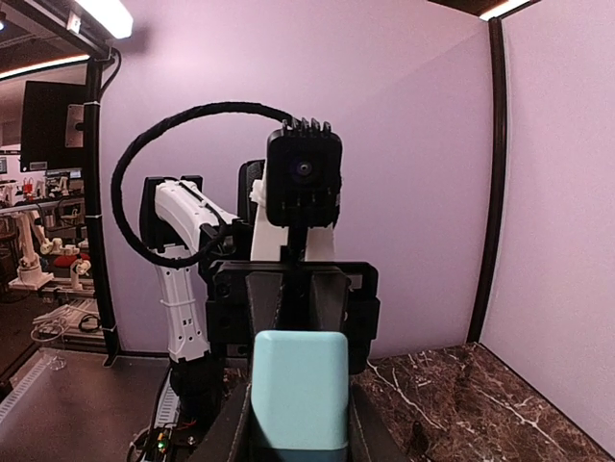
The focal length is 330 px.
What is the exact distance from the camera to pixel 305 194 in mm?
168

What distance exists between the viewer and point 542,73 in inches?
22.95

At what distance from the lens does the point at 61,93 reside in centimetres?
63.2

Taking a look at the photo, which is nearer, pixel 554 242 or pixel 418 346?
pixel 554 242

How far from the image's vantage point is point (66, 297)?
97.7cm

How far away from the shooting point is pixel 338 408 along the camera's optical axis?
7.6 cm

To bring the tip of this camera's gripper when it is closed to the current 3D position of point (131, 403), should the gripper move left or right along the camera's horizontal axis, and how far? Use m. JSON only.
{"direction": "left", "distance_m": 0.344}

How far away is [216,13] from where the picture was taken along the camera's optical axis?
609 millimetres

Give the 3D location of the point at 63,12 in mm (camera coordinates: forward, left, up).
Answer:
(358, 382, 358)

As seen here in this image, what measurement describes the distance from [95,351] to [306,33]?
93.8cm

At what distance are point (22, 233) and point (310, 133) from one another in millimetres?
1330

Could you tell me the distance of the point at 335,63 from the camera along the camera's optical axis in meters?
0.68

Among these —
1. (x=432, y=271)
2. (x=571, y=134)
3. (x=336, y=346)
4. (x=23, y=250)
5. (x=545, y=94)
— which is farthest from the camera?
(x=23, y=250)

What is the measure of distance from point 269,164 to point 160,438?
0.56 meters

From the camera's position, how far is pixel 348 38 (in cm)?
66.5

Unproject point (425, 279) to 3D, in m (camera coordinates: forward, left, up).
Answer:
(0.822, -0.335, -0.125)

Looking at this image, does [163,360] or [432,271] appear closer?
[163,360]

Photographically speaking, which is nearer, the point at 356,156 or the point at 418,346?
the point at 356,156

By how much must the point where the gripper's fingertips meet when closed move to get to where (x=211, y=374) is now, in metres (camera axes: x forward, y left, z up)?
(0.440, 0.154, -0.201)

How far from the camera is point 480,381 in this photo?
644 mm

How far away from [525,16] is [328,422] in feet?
3.23

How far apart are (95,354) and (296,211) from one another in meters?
0.81

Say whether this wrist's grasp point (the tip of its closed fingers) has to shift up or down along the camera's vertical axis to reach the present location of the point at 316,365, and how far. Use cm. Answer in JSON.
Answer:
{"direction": "up", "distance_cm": 1.8}

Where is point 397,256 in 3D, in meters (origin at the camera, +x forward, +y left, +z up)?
(0.794, -0.246, -0.061)

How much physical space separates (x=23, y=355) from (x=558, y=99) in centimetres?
146.9

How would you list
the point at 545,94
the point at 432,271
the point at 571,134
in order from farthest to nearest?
the point at 432,271, the point at 545,94, the point at 571,134

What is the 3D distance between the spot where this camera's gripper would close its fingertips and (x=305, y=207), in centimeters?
10.2
